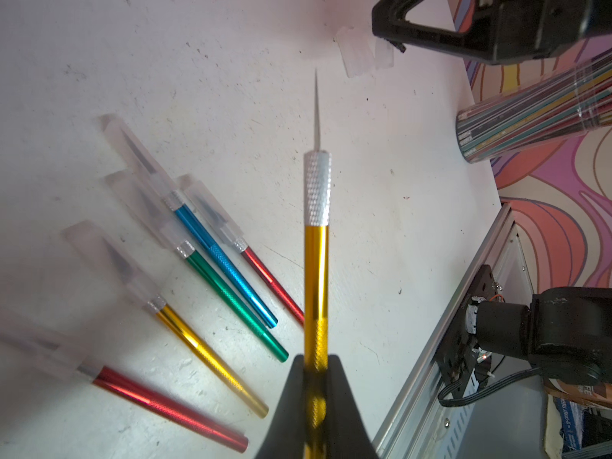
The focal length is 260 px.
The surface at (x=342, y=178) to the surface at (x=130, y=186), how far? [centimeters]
Estimated: 16.1 cm.
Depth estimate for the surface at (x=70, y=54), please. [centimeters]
About 12.6 cm from the camera.
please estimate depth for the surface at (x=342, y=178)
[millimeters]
Close to 233 mm.
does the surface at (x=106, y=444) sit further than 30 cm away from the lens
no
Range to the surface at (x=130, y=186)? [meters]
About 0.134 m.
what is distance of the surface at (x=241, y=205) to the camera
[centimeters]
Somewhere near 17.3 cm.
